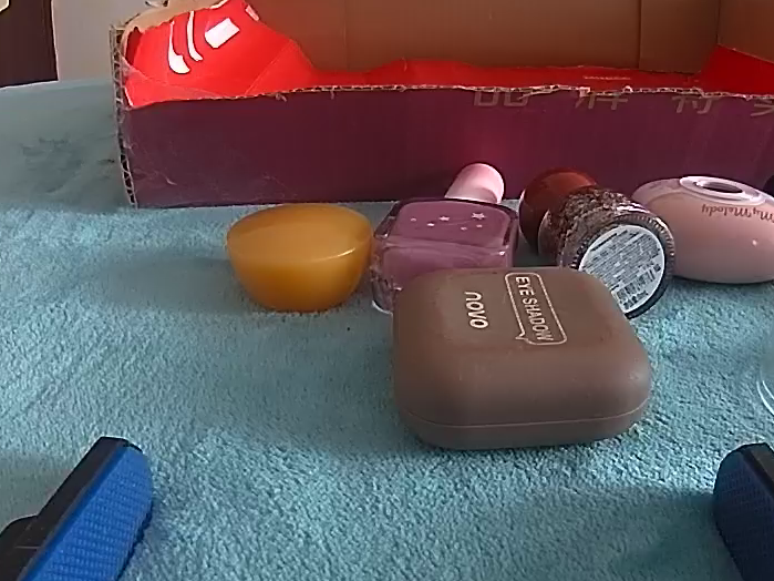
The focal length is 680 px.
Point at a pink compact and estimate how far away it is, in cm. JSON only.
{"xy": [733, 234], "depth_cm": 17.0}
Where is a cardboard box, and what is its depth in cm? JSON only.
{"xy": [413, 29], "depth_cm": 45.4}
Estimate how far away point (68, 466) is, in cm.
11.0
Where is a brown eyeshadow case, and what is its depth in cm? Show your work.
Location: (499, 359)
Edges: (394, 361), (646, 354)
Size in pixels = sqrt((646 - 394)^2 + (361 - 354)^2) = 252 px
Real size ≈ 4.6 cm
Depth = focal length * real size / size in pixels = 680 * 4.6 / 252 = 12.4 cm
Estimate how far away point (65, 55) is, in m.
1.30
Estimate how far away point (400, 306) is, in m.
0.14
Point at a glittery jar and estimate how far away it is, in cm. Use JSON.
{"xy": [598, 234], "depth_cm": 15.9}
